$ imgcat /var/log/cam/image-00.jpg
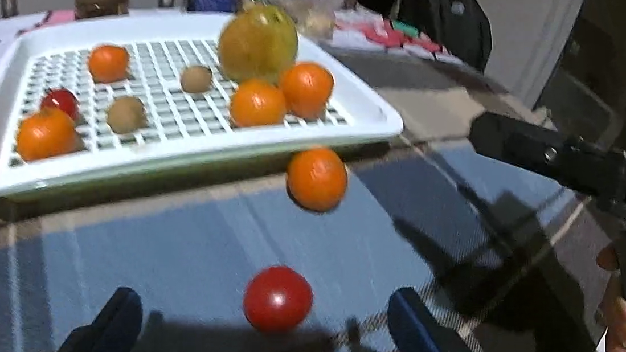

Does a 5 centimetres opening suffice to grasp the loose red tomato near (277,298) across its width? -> yes
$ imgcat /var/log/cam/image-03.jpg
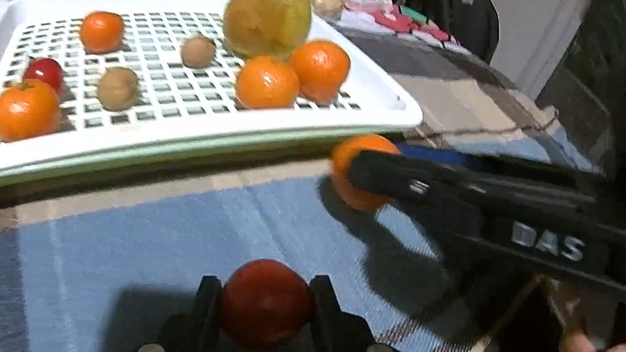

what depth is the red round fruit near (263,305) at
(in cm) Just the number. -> 10.1
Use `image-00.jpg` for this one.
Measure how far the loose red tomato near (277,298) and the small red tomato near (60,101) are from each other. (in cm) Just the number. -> 18.4
